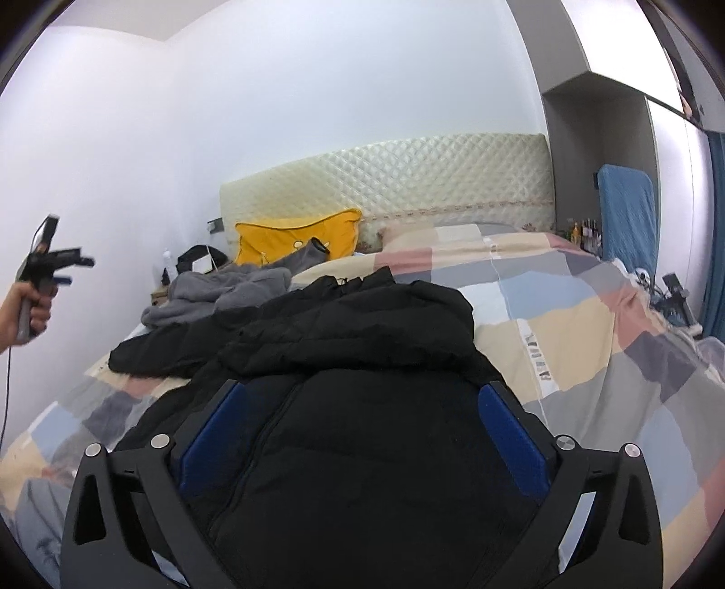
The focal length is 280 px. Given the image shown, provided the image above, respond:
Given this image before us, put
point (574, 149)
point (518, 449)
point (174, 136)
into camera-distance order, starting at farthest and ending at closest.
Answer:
point (174, 136) > point (574, 149) > point (518, 449)

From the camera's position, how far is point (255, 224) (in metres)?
1.256

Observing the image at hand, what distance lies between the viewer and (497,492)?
0.606 feet

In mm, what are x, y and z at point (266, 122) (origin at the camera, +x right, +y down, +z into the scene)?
(-503, -978, 1224)

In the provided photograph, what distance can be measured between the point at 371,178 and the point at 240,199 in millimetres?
705

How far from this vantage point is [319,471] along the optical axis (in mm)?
217

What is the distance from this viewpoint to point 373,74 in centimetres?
104.2

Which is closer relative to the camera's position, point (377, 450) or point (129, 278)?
point (377, 450)

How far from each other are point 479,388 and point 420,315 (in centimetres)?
14.9

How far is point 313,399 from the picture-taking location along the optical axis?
323 millimetres

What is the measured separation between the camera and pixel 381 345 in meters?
0.386

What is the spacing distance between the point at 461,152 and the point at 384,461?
1245 mm

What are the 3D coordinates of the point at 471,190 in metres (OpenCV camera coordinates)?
(0.506, -0.503, 1.110)

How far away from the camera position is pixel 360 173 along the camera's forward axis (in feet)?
3.897

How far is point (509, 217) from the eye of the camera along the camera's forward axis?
1113mm

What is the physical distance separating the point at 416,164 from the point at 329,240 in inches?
20.61

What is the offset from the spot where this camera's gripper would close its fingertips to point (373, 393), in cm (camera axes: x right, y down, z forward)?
(1.7, 7.7, 20.1)

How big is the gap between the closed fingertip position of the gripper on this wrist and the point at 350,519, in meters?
0.143

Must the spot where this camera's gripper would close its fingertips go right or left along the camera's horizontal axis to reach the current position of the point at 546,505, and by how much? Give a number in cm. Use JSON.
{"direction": "right", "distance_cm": 4.4}

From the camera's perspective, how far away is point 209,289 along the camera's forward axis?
0.842 metres

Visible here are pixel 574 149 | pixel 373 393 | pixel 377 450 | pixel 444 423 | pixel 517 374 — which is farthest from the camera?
pixel 574 149

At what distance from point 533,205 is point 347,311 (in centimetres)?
113.6

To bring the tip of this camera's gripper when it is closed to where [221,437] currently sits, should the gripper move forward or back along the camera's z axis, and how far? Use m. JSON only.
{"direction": "back", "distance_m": 0.044}

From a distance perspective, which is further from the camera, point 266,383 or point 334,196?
point 334,196

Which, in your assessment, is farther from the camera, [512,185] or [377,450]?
[512,185]

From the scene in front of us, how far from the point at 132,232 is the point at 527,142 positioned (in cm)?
214.6

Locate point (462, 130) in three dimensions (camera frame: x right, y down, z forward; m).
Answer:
(0.495, -0.818, 1.077)
